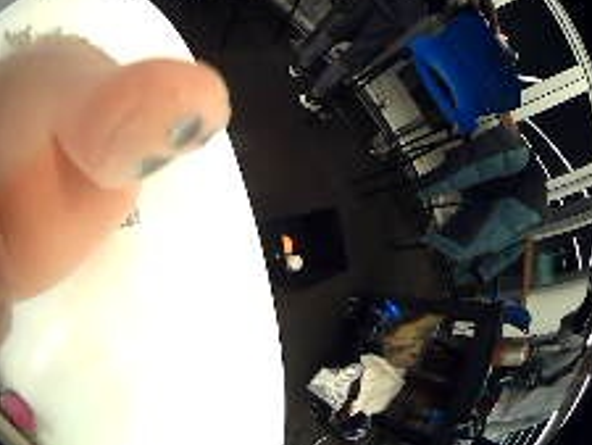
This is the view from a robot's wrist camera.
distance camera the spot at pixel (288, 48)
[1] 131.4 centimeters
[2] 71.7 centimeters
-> [1] 131.4 centimeters
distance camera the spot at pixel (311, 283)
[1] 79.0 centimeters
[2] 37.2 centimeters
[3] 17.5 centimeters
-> [1] 79.0 centimeters
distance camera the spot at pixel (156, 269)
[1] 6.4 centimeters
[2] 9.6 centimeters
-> [2] 9.6 centimeters
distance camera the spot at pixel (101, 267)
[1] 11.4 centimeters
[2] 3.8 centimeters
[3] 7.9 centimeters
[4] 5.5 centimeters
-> [3] 7.9 centimeters
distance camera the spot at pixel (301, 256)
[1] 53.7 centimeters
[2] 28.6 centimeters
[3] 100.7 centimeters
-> [3] 100.7 centimeters
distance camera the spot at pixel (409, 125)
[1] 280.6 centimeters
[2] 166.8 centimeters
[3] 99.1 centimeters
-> [2] 166.8 centimeters
